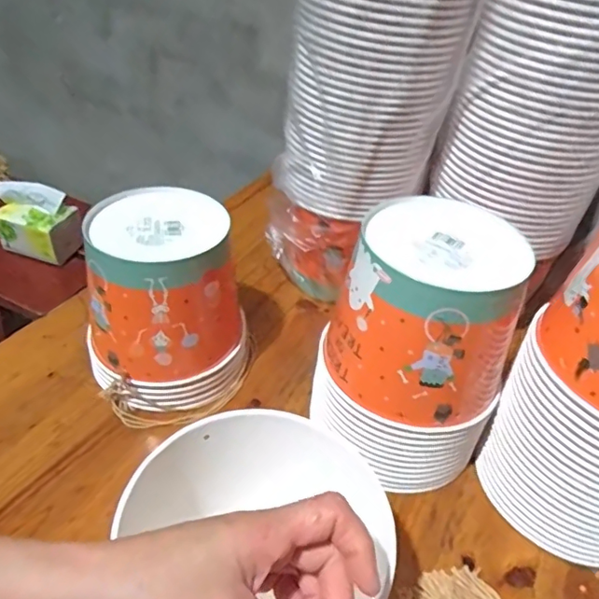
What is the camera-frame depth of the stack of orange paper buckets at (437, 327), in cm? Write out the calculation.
Edges: (463, 202), (384, 489)
True size across the view ≈ 26.7 cm
Apparent size = sqrt((463 - 384)^2 + (489 - 202)^2) = 298 px
Focal length ≈ 530 px
Distance from the camera = focal length * true size / apparent size = 530 * 26.7 / 298 = 47.5 cm
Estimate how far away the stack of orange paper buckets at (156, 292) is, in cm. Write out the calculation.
Edges: (166, 186), (166, 424)
True size across the view ≈ 24.2 cm
Apparent size = 424 - 186 = 238 px
Distance from the camera = focal length * true size / apparent size = 530 * 24.2 / 238 = 53.9 cm
